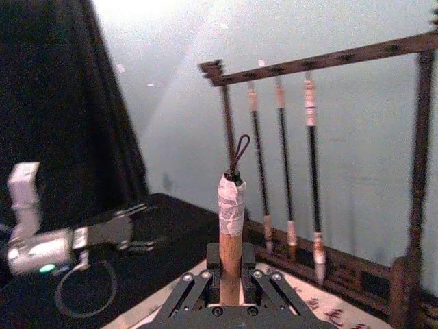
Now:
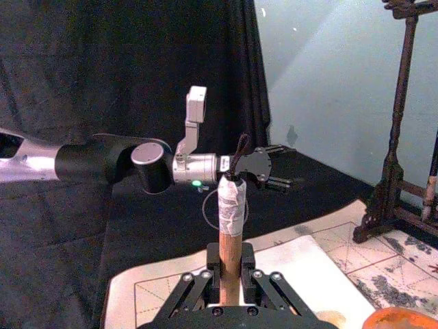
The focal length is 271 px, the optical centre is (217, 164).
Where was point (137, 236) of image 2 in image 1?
out of view
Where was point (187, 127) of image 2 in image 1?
[19, 211]
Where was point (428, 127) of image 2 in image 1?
[265, 167]
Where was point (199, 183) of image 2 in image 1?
[51, 266]
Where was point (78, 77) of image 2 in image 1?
out of view
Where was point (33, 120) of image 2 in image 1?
out of view
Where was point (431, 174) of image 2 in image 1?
[264, 214]
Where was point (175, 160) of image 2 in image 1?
[14, 248]
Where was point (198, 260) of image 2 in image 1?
out of view
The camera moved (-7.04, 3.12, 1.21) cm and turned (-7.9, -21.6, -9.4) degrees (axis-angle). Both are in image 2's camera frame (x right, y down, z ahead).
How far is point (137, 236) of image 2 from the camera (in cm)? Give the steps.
In image 1: out of view, so can't triangulate
Depth ≈ 54.7 cm
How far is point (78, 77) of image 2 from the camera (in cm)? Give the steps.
In image 1: out of view, so can't triangulate
Depth ≈ 83.6 cm
